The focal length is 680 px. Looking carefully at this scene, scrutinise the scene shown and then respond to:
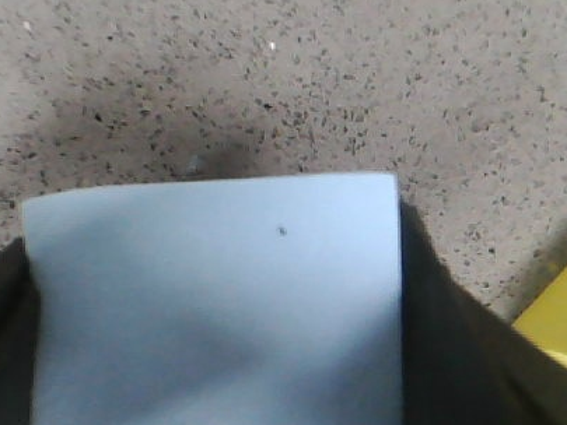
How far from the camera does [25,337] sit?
0.099 m

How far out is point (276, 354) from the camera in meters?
0.105

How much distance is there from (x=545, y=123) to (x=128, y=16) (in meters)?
0.160

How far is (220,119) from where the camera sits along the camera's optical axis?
9.66 inches

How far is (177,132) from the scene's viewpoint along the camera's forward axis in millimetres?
243

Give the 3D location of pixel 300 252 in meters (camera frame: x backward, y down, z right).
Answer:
(-0.105, 0.006, 0.002)

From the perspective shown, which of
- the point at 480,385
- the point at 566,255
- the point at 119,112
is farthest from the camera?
the point at 566,255

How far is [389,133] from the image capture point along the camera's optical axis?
255 mm

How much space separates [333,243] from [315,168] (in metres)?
0.146

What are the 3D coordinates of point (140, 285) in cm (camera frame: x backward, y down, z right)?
(-10.4, 1.1, -2.2)

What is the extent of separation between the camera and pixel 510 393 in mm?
82

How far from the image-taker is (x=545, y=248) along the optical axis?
0.857ft

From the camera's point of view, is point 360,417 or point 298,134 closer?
point 360,417

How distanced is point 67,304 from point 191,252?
0.020m

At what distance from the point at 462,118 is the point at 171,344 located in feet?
0.606

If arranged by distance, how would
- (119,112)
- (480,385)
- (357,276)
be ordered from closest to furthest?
(480,385) < (357,276) < (119,112)

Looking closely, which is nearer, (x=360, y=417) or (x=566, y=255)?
(x=360, y=417)

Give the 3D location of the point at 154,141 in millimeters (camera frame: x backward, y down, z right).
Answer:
(-241, -25, -46)

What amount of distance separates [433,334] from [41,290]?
2.27 inches

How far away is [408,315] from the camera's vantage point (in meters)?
0.107

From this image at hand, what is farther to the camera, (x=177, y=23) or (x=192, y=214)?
(x=177, y=23)

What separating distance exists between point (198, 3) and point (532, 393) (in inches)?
7.90

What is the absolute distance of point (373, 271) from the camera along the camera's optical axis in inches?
4.22
